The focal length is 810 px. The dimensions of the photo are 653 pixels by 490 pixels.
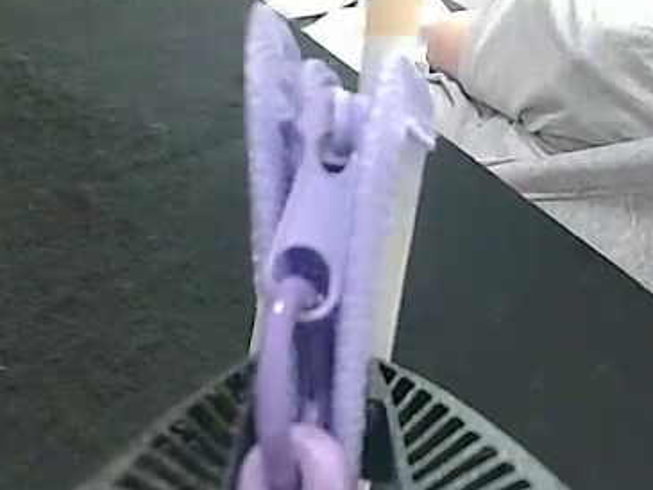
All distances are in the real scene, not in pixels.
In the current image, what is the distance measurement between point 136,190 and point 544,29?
31.9 cm

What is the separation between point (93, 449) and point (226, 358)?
70mm

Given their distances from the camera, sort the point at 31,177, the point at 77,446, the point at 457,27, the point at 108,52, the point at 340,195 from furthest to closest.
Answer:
the point at 457,27 → the point at 108,52 → the point at 31,177 → the point at 77,446 → the point at 340,195

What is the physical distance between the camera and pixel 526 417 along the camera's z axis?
1.275 feet

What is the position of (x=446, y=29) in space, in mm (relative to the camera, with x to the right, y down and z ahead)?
(109, -196, 725)

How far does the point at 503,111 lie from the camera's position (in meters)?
0.64

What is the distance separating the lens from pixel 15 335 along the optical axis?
1.093ft

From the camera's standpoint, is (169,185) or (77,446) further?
(169,185)

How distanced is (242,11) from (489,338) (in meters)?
0.33

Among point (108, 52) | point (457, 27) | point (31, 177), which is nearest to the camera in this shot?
point (31, 177)

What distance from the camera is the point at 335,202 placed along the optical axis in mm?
126

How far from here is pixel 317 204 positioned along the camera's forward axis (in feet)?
0.41

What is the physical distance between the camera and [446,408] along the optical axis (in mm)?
123

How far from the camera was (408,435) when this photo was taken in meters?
0.12

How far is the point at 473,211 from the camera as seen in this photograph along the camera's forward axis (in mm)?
510

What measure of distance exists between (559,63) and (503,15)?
0.259ft

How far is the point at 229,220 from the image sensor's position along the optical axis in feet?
1.40

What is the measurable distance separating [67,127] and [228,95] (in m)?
0.11

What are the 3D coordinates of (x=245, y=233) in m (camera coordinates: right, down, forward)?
(-0.042, -0.006, 0.424)

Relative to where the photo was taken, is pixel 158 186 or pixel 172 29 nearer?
pixel 158 186

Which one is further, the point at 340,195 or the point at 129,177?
the point at 129,177

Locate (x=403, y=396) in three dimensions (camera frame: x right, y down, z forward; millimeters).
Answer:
(12, 24, 130)
